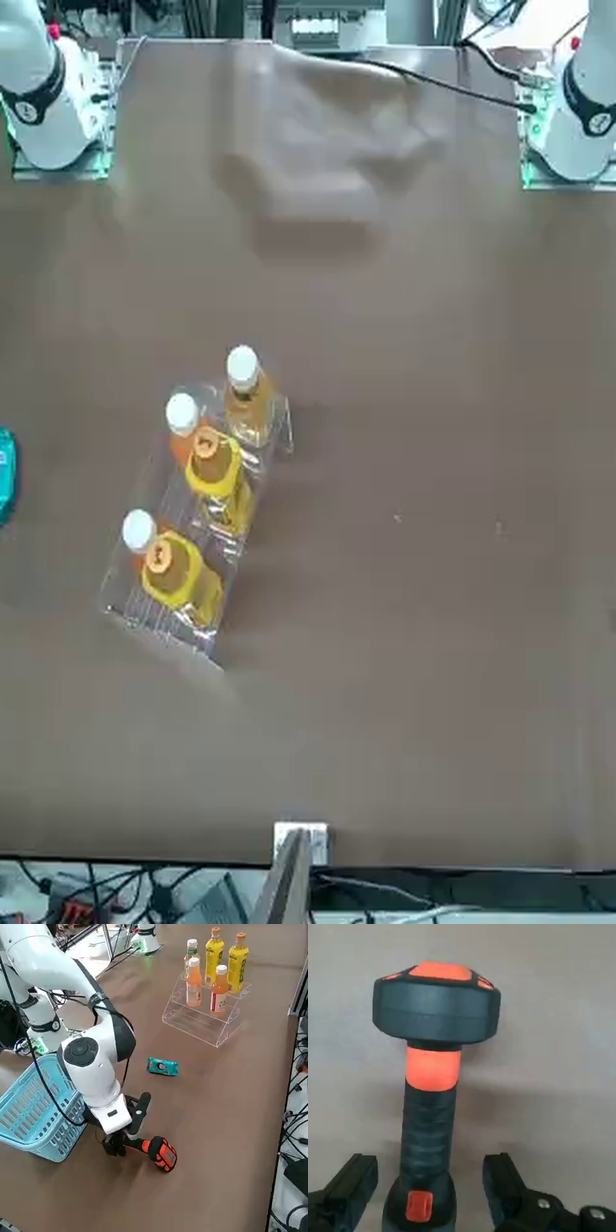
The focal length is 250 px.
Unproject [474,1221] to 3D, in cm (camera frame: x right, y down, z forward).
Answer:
(1.1, 12.7, 21.8)

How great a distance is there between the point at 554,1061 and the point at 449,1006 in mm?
129

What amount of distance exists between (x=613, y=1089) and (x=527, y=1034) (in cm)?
8.7

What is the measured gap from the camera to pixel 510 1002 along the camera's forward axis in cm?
20.6

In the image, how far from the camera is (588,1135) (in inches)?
8.59

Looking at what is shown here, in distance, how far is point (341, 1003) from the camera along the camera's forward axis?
0.20 metres

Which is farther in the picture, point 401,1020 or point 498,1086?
point 498,1086

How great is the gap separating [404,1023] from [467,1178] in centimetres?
15.3

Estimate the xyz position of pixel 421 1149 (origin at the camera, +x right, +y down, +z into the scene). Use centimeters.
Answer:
(-2.3, 4.1, 14.0)

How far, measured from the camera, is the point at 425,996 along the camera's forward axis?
11.4cm

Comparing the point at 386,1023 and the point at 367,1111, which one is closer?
the point at 386,1023

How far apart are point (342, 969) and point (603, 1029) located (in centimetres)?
22.0

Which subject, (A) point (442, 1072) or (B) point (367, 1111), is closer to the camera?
(A) point (442, 1072)

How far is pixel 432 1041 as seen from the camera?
0.396ft

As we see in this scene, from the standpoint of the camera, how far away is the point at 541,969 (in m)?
0.21

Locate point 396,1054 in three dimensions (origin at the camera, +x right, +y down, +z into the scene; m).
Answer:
(-0.055, -0.020, 0.204)

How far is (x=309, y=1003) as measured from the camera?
197mm

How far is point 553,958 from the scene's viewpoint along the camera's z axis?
206 mm

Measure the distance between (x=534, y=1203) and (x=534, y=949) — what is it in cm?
19.0

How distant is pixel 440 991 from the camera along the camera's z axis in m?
0.11

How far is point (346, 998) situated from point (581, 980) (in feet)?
0.63
